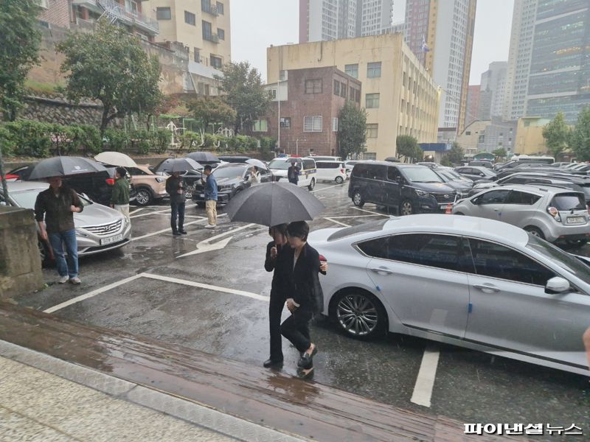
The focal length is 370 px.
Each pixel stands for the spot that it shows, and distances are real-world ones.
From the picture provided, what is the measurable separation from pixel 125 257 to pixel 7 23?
12661 millimetres

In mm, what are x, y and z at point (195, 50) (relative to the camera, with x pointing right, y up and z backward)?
(-14193, 24249, -52125)

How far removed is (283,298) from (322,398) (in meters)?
1.02

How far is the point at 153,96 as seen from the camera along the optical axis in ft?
65.6

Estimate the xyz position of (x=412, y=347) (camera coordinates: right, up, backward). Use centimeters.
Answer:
(143, -154, -446)

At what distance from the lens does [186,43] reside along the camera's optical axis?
166ft

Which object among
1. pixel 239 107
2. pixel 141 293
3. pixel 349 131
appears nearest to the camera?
pixel 141 293

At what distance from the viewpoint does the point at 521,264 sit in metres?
3.92

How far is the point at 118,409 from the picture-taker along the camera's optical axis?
109 inches

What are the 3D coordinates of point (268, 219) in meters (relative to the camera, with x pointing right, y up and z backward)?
(-0.25, 0.01, -3.41)

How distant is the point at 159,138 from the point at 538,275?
72.3 ft

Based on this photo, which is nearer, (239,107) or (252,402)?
(252,402)

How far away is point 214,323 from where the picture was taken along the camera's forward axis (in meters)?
5.02

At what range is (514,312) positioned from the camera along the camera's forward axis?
3803 mm

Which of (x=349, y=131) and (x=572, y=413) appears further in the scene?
(x=349, y=131)

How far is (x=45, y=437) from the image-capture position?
8.25ft

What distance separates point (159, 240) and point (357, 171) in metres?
8.99

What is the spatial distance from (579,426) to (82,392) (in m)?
4.21

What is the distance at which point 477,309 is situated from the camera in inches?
155

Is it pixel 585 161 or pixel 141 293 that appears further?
pixel 585 161

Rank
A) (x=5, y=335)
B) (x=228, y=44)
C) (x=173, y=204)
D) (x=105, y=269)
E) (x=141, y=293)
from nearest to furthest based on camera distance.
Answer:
(x=5, y=335) → (x=141, y=293) → (x=105, y=269) → (x=173, y=204) → (x=228, y=44)

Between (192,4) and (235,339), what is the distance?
57047mm

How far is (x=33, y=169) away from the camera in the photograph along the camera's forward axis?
5945 mm
